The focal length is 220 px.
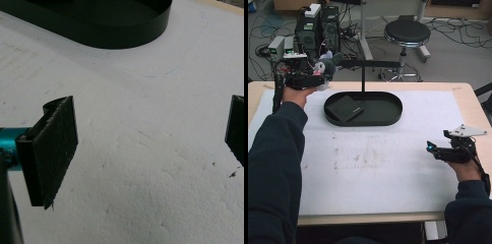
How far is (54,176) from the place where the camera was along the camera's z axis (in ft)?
0.290

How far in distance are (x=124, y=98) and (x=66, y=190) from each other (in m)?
0.099

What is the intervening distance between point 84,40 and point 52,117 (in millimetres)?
192

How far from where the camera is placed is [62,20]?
0.253 m

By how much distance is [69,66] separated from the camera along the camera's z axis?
0.238 m

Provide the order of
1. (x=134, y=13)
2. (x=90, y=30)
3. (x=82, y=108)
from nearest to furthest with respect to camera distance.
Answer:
(x=82, y=108), (x=90, y=30), (x=134, y=13)

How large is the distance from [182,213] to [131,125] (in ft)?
0.267

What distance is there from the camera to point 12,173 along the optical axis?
165mm

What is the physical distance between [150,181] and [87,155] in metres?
0.053

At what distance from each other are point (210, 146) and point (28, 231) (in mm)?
147

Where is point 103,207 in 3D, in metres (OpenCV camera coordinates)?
(-0.013, 0.058, 0.150)

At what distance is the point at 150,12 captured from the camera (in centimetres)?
31.0

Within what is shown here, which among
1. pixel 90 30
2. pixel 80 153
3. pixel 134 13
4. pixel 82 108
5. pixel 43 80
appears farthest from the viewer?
pixel 134 13

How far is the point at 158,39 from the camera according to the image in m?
0.273

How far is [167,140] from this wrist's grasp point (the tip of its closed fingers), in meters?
0.076

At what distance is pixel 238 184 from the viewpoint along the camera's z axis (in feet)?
0.526

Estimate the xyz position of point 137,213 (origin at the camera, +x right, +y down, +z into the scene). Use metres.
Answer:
(0.011, 0.062, 0.148)

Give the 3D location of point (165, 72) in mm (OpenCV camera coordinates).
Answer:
(47, -53, 236)

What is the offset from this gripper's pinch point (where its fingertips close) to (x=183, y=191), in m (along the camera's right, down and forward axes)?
(0.030, 0.044, 0.045)

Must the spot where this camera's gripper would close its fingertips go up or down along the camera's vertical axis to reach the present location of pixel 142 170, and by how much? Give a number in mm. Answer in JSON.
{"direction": "down", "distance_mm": 30}

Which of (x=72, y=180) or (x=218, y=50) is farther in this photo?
(x=218, y=50)

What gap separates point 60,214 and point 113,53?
0.586ft

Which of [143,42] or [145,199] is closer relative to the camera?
[145,199]

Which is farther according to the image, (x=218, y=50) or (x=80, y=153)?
(x=218, y=50)

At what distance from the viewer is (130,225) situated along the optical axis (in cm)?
14.3

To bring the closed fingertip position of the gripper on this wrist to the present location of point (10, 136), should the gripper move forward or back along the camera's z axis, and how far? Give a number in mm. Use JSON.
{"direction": "back", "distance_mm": 26}

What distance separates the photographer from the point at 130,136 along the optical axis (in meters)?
0.185
